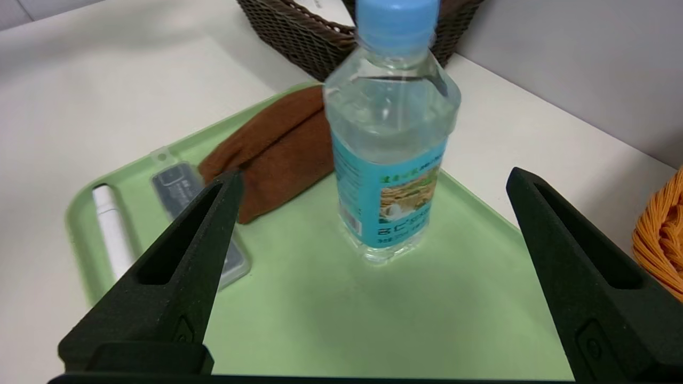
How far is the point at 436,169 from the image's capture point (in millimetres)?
195

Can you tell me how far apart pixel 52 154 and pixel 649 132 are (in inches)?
21.75

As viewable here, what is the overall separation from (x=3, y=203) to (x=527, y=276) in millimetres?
428

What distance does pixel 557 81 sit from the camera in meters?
0.344

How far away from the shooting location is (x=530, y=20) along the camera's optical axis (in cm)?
33.4

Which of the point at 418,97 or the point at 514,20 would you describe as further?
the point at 514,20

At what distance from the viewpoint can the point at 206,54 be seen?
454 millimetres

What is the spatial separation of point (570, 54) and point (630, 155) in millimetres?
110

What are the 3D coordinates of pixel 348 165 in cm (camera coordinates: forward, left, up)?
(18.4, -0.2, 1.6)

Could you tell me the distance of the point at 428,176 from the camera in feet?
0.634

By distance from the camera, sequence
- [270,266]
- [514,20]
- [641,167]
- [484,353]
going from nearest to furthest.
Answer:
1. [484,353]
2. [270,266]
3. [641,167]
4. [514,20]

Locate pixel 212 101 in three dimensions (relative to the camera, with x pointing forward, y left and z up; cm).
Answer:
(38.8, 14.9, 10.7)

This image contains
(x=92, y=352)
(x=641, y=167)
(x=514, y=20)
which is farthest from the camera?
(x=514, y=20)

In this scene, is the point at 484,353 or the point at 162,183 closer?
the point at 484,353

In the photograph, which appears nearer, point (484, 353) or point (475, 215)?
point (484, 353)

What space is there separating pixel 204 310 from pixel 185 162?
248 mm

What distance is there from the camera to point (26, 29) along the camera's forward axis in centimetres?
50.0

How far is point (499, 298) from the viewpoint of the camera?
238mm

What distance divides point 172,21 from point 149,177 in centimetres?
33.2

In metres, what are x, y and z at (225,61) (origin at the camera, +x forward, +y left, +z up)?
(0.444, 0.153, 0.174)

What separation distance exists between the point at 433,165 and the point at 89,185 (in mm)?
289

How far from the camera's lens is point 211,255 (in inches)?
3.77

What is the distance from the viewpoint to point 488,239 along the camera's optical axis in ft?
0.880
